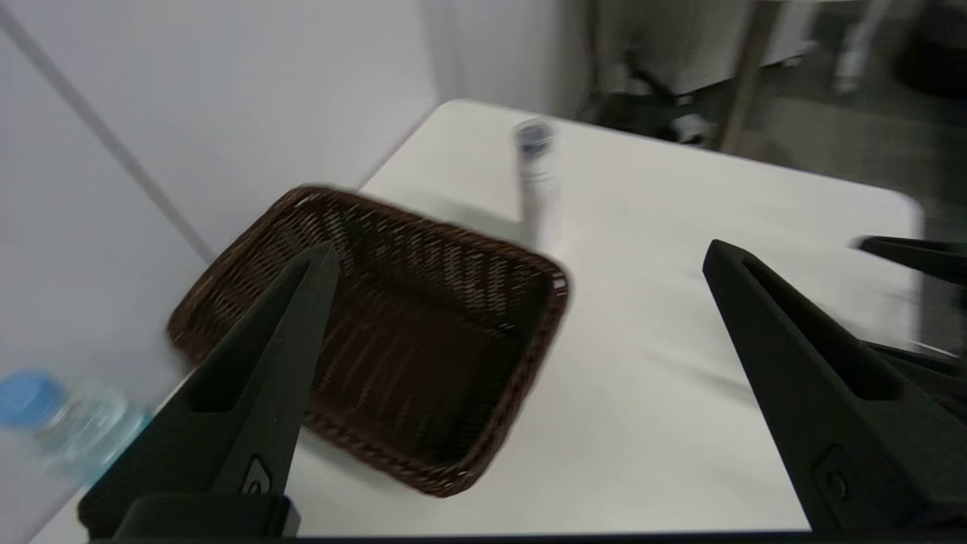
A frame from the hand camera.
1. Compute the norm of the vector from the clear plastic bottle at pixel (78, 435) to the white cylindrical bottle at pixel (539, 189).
38.8 centimetres.
